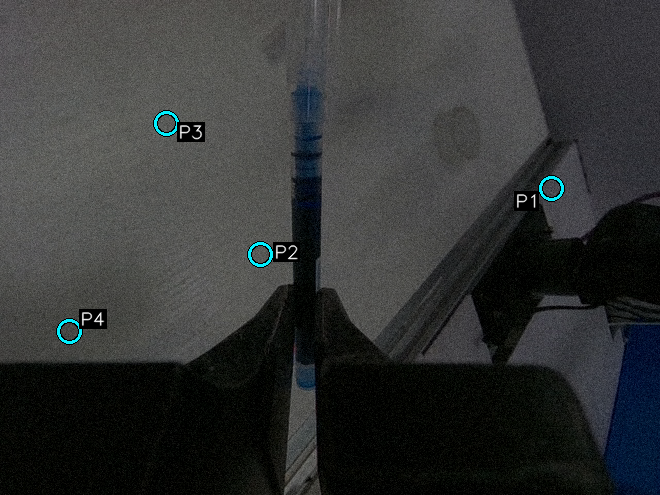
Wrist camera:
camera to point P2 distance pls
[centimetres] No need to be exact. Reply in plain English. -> The distance between the lens and point P2 is 24 cm.
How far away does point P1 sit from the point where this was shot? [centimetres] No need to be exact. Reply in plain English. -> The distance between the lens and point P1 is 55 cm.
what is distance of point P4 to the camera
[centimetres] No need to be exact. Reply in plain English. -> From where the picture was taken, point P4 is about 17 cm away.
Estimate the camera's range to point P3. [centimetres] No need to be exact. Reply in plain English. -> Point P3 sits 21 cm from the camera.
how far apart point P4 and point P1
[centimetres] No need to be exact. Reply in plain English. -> The distance separating point P4 and point P1 is roughly 58 cm.
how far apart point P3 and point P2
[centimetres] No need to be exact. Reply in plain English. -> In the real scene, point P3 and point P2 are separated by 9 cm, point to point.
